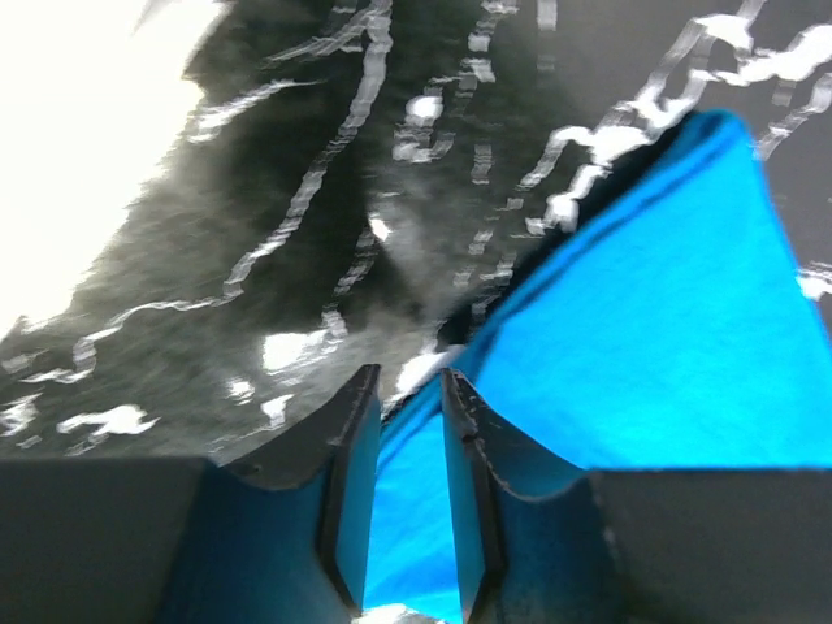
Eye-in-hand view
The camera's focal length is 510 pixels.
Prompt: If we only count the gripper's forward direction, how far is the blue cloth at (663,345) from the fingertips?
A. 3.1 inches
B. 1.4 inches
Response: B

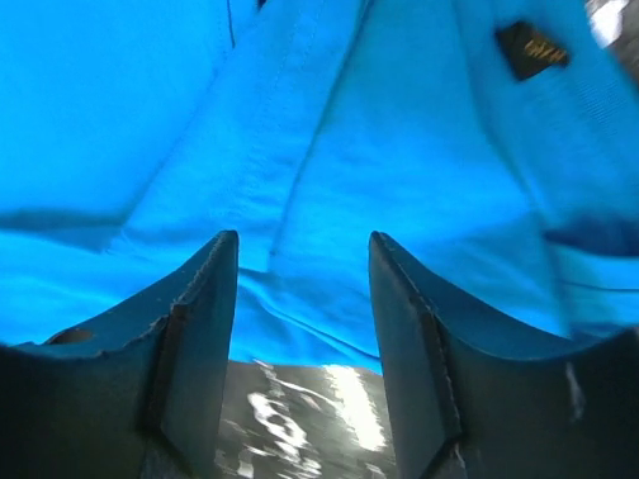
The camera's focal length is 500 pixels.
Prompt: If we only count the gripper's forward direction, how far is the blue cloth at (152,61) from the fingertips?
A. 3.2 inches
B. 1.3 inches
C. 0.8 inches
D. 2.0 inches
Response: A

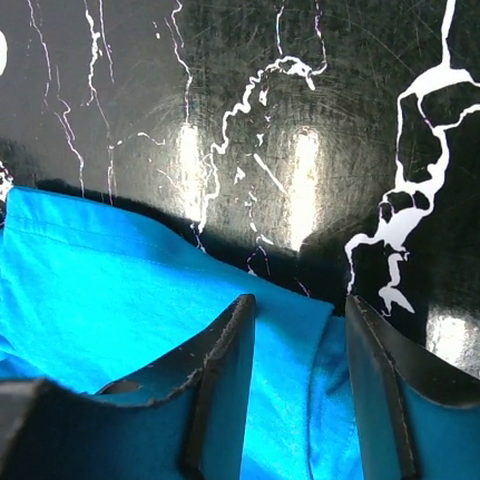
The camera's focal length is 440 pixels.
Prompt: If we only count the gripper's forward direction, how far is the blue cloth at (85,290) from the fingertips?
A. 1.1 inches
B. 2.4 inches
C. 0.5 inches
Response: A

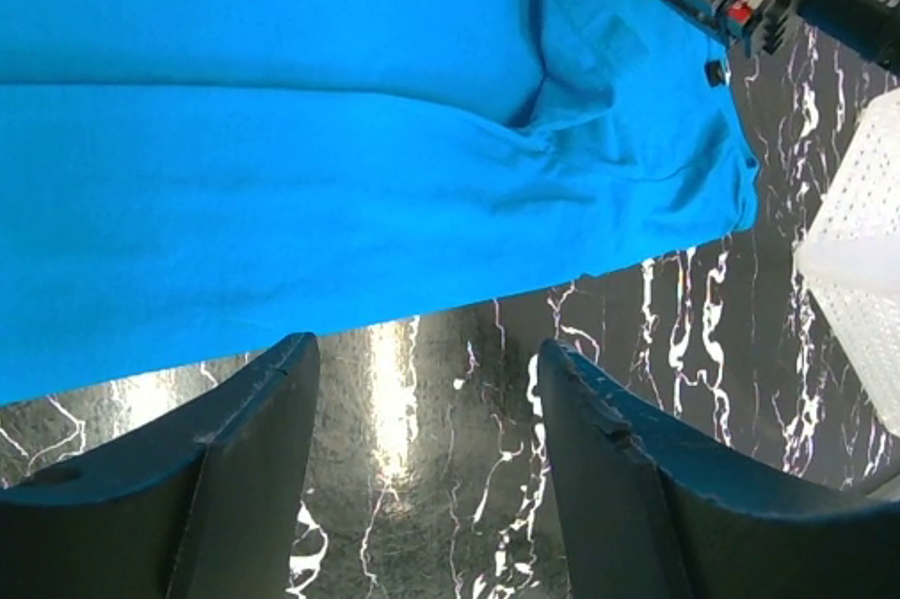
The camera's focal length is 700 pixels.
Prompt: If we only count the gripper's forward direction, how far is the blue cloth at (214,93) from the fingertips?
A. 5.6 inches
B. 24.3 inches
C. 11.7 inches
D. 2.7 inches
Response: A

